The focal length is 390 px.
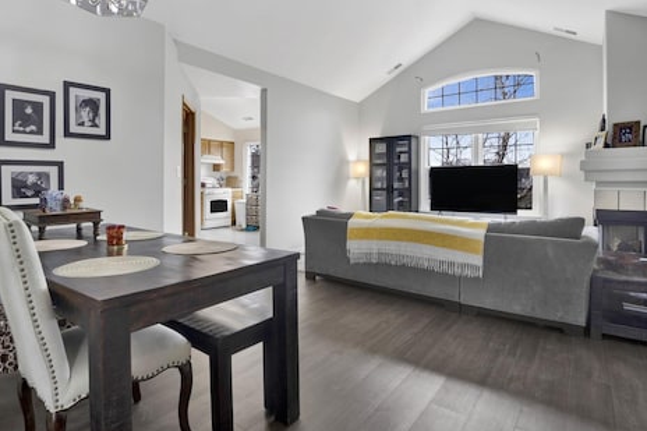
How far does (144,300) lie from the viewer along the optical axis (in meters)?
1.22

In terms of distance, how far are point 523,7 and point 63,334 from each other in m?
5.46

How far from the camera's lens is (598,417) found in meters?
1.96

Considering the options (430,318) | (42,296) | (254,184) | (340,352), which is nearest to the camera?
(42,296)

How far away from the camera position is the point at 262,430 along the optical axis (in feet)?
5.92

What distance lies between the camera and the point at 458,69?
6279 mm

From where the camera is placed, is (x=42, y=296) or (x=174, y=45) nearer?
(x=42, y=296)

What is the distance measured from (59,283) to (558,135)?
6.17 metres

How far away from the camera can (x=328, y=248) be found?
394 centimetres

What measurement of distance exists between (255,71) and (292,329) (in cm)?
393

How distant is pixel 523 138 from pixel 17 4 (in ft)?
20.2

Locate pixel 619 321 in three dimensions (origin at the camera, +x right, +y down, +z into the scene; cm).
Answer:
(202, 71, 287)

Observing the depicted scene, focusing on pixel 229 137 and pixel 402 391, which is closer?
pixel 402 391

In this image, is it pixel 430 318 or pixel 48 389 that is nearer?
pixel 48 389

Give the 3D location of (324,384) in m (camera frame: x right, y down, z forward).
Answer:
(0.00, 0.90, 2.19)

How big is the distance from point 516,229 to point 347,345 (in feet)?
4.98

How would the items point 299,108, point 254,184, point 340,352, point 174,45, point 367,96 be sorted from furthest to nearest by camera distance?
point 254,184
point 367,96
point 299,108
point 174,45
point 340,352

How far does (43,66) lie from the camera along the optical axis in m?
2.70

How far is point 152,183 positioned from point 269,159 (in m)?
1.94

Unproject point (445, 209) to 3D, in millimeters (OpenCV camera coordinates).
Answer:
(1894, -110, 6271)

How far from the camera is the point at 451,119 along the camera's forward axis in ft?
21.0

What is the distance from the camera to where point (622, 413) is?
199cm

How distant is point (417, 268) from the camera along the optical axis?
11.3ft
